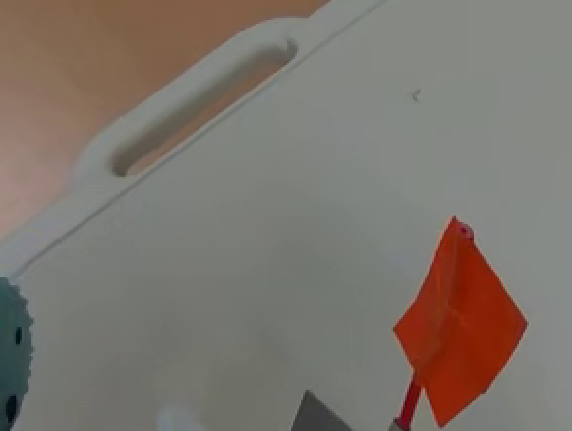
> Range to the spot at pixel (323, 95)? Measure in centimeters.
35.5cm.
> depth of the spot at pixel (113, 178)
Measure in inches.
14.0in.
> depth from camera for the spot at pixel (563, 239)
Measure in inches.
11.6in.
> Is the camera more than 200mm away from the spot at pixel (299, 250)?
Yes.
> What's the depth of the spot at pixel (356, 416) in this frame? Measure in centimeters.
27.8cm.
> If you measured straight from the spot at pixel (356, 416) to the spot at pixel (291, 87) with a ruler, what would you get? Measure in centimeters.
15.6cm.
